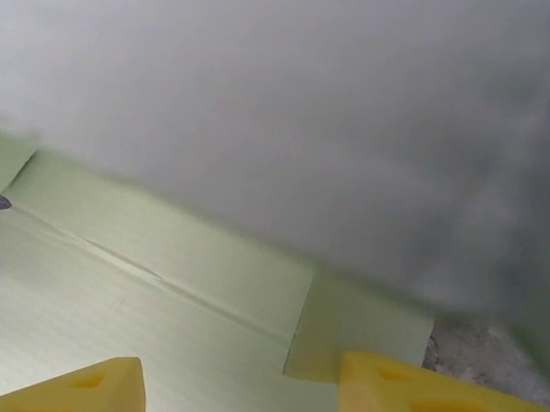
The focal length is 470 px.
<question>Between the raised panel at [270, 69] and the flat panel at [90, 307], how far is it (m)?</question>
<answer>0.123 m</answer>
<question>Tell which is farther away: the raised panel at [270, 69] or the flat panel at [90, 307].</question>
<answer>the flat panel</answer>
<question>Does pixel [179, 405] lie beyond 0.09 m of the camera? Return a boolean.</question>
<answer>true</answer>
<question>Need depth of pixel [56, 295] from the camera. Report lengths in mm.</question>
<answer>166 mm</answer>
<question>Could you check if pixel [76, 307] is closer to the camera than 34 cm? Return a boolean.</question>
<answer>true</answer>
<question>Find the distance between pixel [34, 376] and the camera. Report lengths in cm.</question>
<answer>15.9 cm</answer>
